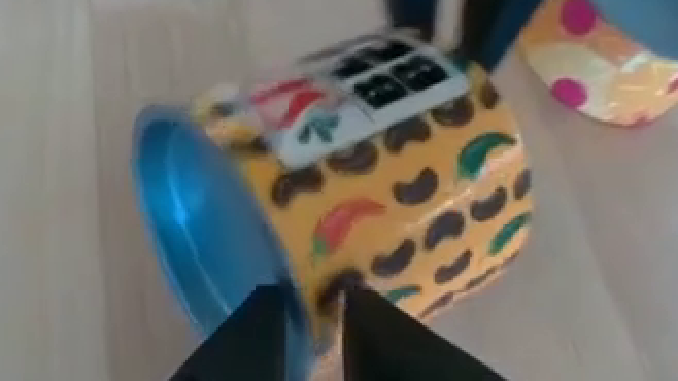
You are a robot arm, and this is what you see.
- How far away does the surface at (664, 130) sit from the point where this was shot? Roughly is fine. Don't use digits.
- twenty-four centimetres
- Depth to the surface at (606, 318), please. Roughly is fine. Don't use digits.
- twenty centimetres
- Tell me how far into the scene the surface at (221, 359) sits, measured from the camera. Roughly is fine. Don't use digits.
- seven centimetres
- what is distance of the surface at (353, 256) to the camera
Roughly is fine. Don't use digits.
- eleven centimetres
- Compare the surface at (256, 371) with the surface at (42, 21): which one is closer to the camera?
- the surface at (256, 371)
